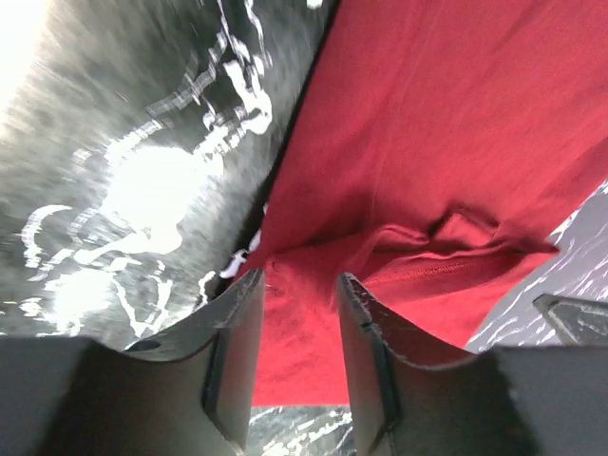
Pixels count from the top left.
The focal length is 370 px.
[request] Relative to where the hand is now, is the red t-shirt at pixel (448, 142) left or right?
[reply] I'd say right.
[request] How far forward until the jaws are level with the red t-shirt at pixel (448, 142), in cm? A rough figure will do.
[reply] About 9 centimetres, forward only.
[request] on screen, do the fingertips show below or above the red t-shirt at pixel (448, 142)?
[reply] In the image, the fingertips are below the red t-shirt at pixel (448, 142).
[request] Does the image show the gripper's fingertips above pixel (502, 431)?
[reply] Yes.
